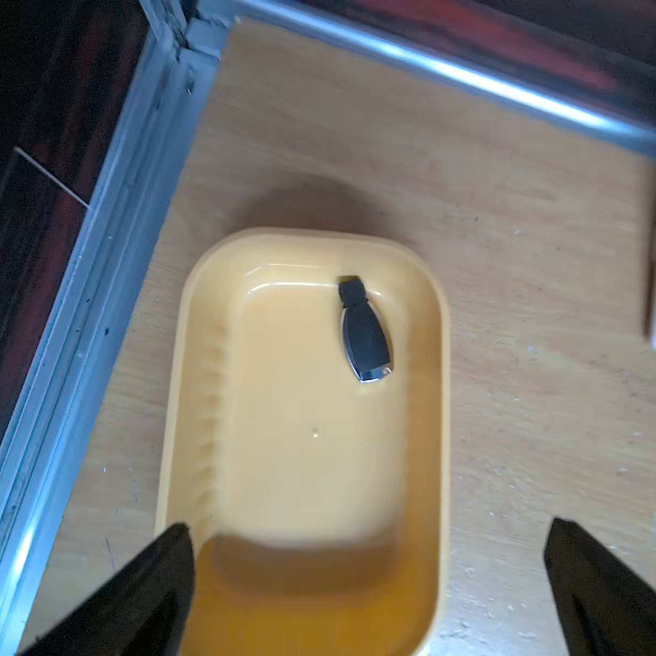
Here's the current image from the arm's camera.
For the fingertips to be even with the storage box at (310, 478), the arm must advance 0.136 m.
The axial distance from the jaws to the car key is 0.188 m.
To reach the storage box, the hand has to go left.
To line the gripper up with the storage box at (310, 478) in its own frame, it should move 0.041 m to the left and 0.127 m down.
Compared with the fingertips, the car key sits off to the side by 0.002 m to the left.
